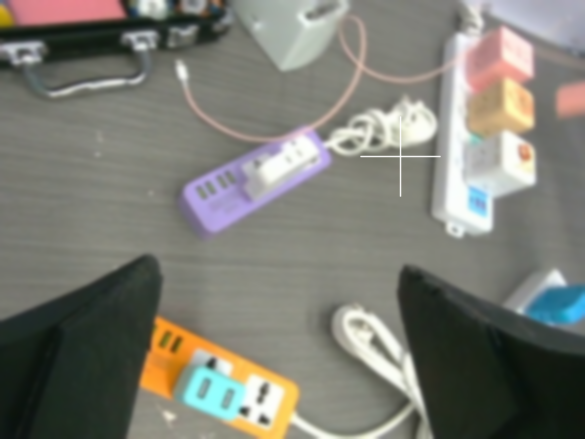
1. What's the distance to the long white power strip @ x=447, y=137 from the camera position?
51.9 centimeters or so.
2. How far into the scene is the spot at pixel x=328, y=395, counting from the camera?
Close to 37.7 centimeters.
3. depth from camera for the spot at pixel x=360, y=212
It's roughly 45.2 centimeters from the lens.
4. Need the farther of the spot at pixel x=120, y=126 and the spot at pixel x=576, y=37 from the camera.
the spot at pixel x=576, y=37
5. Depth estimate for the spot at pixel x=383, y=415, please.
It's roughly 39.6 centimeters from the lens.
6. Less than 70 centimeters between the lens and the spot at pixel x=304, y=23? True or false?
true
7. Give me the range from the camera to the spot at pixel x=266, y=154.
The depth is 38.4 centimeters.
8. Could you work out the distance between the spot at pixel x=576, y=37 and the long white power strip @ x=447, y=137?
Estimated: 52.2 centimeters.
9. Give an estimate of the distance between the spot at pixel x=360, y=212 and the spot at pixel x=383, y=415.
Around 21.3 centimeters.
